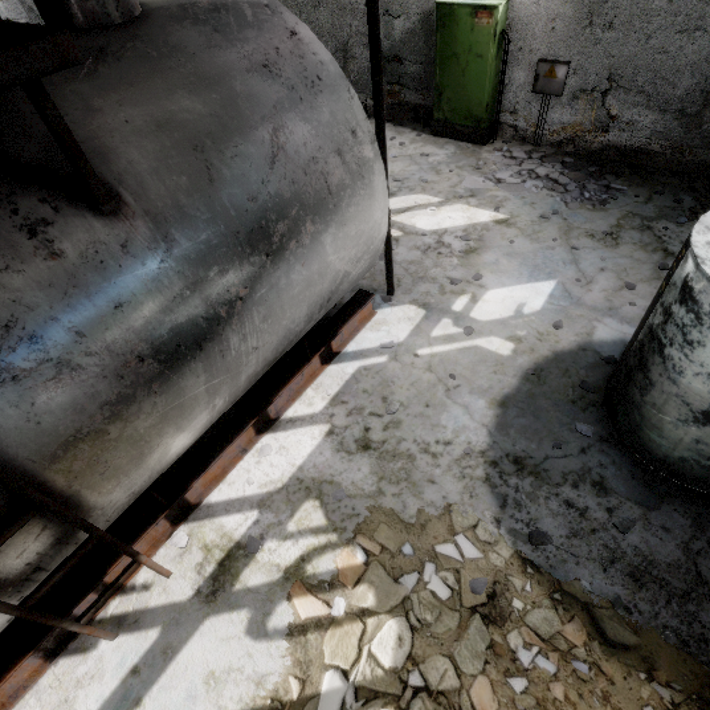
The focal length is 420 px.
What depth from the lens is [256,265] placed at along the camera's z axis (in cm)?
366

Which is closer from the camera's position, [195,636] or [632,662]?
[632,662]

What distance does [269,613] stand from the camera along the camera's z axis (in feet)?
12.8

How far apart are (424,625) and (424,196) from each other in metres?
7.53

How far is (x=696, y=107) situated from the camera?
751 cm

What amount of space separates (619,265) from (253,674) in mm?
7232

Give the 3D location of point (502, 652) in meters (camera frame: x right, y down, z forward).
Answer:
(1.20, 2.41, 3.26)

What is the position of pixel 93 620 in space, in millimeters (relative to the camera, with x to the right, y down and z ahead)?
(-2478, 2533, 4072)

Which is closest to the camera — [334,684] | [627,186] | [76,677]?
[334,684]

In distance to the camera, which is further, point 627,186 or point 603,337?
point 627,186

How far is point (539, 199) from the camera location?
8082 millimetres

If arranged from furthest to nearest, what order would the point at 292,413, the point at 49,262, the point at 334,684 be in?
the point at 292,413 > the point at 334,684 > the point at 49,262

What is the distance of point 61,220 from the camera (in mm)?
2773

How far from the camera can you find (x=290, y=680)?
3.53 m

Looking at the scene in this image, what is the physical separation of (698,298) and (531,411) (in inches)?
84.7

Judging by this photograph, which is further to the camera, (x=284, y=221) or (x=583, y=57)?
(x=583, y=57)

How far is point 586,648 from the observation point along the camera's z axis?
3389 mm

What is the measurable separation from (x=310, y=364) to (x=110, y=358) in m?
2.91

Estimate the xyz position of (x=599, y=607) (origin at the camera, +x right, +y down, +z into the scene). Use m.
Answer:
(2.19, 2.26, 3.57)

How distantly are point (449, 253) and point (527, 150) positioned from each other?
4.18 m

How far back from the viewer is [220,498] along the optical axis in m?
4.75

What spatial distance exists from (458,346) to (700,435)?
9.43 feet

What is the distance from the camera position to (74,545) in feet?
10.9
